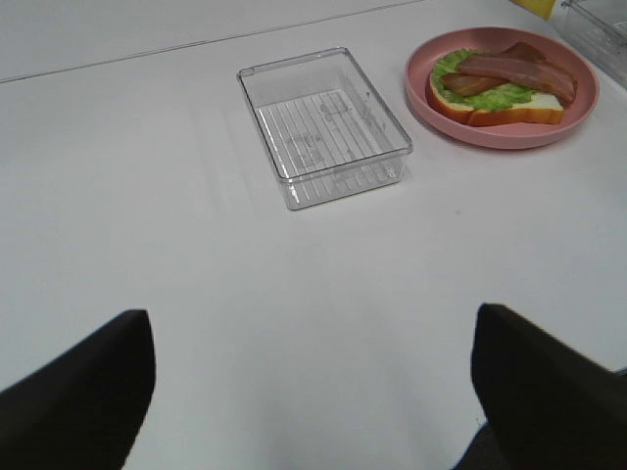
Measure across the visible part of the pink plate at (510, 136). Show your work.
Physical span ≈ 20.4 cm
Edges: (406, 88), (598, 88)
Span in pixels = 598 − 406 = 192 px
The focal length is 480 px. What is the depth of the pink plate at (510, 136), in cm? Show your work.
Distance = focal length × physical span / span in pixels = 480 × 20.4 / 192 = 51.0 cm
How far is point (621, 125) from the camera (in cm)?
53.5
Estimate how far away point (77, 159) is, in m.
0.534
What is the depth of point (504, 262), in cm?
42.3
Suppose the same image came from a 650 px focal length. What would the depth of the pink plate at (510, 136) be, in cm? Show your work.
Distance = focal length × physical span / span in pixels = 650 × 20.4 / 192 = 69.1 cm
